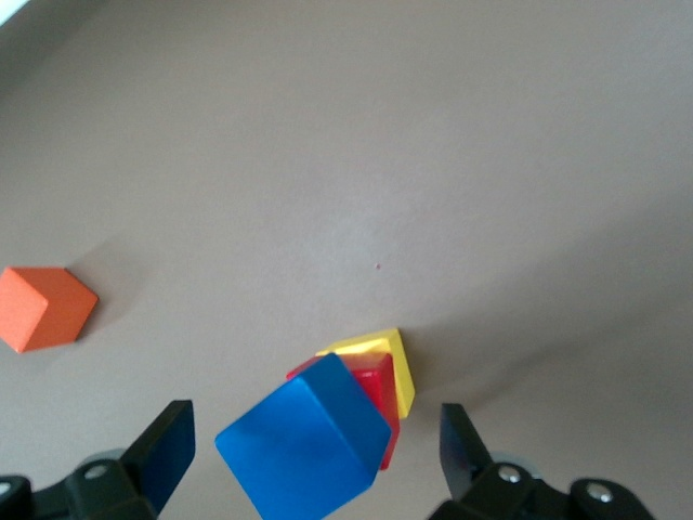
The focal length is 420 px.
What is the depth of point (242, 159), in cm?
33.7
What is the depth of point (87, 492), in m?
0.098
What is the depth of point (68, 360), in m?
0.372
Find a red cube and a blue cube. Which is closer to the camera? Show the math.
Red cube: pixel (379, 391), depth ≈ 19.7 cm
Blue cube: pixel (305, 444), depth ≈ 15.5 cm
Depths: 15.5 < 19.7
Closer: blue cube
